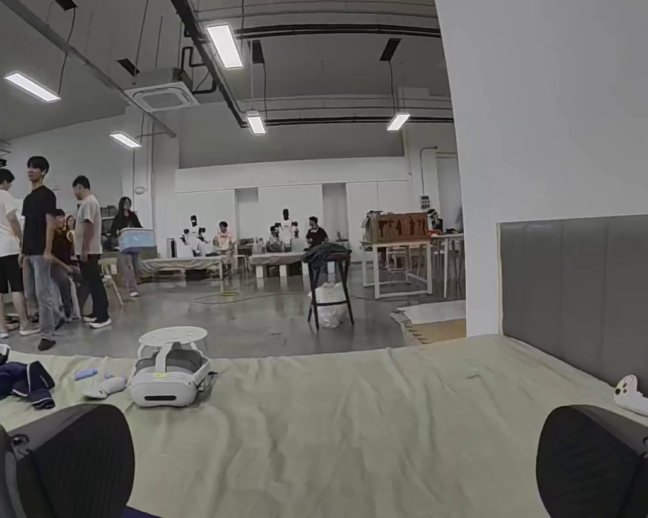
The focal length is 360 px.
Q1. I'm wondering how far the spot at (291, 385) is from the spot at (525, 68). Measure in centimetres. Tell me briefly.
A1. Straight line: 117.4 cm.

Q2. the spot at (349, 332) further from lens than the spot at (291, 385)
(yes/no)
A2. Yes.

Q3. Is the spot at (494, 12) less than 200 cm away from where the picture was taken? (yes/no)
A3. Yes.

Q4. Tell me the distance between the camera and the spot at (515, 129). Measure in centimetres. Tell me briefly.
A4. Somewhere near 105.0 cm.

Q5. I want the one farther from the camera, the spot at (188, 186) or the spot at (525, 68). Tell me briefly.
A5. The spot at (188, 186) is the more distant one.

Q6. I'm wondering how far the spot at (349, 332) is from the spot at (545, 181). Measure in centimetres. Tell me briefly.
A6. Around 240.6 cm, point to point.

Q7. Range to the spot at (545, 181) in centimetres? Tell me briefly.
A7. I'd say 92.3 cm.

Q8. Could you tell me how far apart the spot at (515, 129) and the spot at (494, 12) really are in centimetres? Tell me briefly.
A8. I get 47.3 cm.

